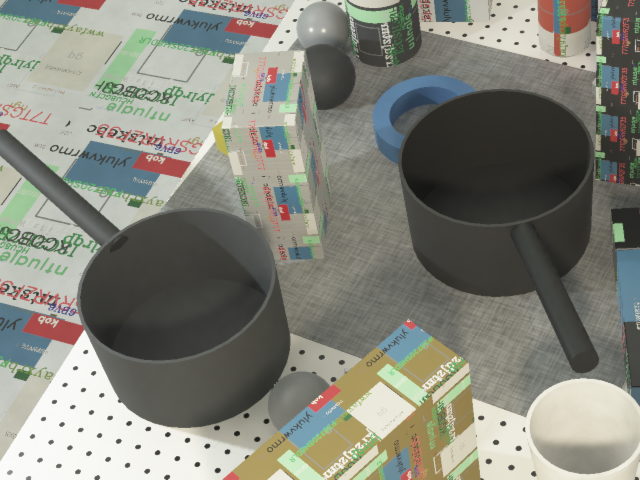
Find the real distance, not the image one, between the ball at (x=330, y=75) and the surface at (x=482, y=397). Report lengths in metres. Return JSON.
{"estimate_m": 0.39}
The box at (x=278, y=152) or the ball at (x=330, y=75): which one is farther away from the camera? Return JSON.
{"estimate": "ball"}
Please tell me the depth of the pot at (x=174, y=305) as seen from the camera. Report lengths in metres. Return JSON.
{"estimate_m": 1.27}
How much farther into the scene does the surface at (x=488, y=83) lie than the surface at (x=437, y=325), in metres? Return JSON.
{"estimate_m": 0.20}
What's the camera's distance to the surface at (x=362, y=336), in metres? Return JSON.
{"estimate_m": 1.22}
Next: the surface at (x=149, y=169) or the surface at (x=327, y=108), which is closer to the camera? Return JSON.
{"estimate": "surface at (x=327, y=108)"}
